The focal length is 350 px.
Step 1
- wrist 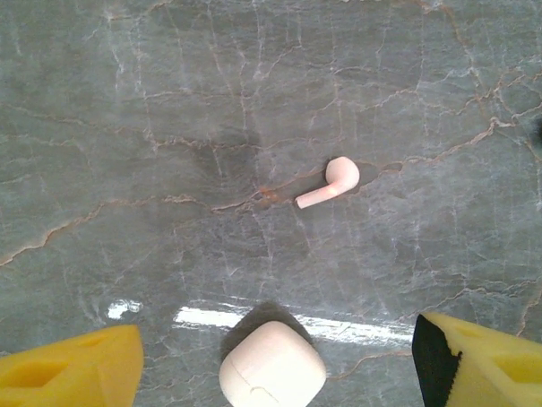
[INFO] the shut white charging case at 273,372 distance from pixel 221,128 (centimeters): 12
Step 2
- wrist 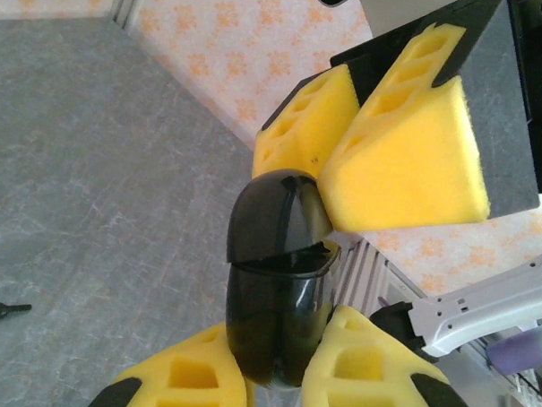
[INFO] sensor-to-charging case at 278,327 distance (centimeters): 7
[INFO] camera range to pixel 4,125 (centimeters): 45
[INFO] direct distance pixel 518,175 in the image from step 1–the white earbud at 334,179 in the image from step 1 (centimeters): 10
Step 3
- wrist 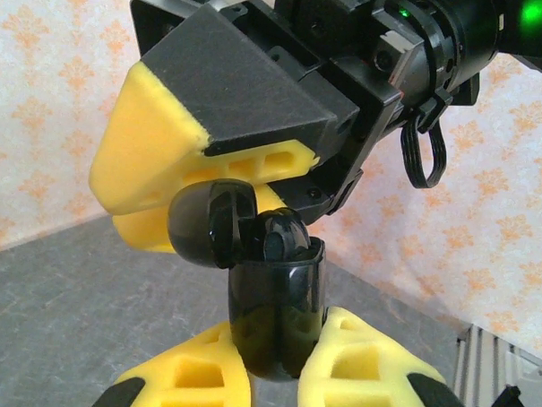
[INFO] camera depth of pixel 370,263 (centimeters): 80
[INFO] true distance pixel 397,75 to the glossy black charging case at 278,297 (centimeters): 8
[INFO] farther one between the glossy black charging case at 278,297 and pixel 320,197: pixel 320,197
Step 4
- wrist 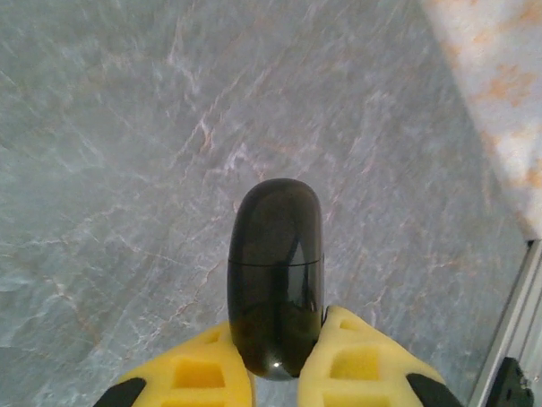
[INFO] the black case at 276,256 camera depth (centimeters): 7
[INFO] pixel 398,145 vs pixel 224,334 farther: pixel 398,145
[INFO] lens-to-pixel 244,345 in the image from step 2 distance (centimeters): 7
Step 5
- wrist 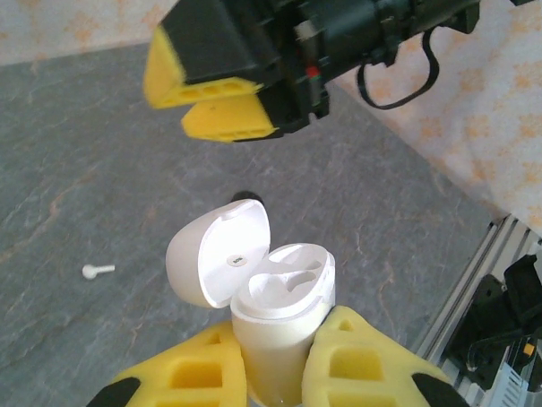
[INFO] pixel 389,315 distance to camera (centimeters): 49
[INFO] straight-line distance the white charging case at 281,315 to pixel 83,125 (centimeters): 54
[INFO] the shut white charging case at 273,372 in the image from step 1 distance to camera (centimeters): 16
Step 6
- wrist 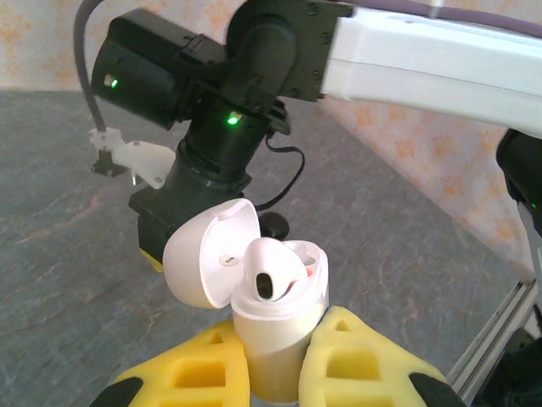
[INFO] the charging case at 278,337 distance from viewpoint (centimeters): 7
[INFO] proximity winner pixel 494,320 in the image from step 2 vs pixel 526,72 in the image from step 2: pixel 526,72 in the image from step 2
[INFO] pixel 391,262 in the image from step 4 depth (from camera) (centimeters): 32
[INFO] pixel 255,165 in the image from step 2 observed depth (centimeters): 11
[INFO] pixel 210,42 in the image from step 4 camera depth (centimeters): 24
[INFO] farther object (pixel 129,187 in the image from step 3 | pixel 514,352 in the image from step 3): pixel 514,352 in the image from step 3
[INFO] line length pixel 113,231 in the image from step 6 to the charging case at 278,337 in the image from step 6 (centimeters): 41
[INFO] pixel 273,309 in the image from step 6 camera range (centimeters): 7
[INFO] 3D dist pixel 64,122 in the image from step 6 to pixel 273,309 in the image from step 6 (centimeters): 59
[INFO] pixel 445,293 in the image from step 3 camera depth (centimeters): 73
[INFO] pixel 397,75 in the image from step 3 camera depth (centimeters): 11
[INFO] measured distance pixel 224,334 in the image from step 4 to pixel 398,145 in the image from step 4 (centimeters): 32
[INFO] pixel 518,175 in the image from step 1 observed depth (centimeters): 19
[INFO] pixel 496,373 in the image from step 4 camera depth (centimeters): 40
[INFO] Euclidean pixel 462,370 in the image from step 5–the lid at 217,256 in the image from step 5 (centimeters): 52
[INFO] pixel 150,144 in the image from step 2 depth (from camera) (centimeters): 58
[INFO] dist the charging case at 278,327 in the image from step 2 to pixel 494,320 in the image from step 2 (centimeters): 42
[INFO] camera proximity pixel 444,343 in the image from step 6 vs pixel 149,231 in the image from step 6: pixel 149,231 in the image from step 6
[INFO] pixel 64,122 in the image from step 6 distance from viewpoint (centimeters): 55
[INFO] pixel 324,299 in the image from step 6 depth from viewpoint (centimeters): 8
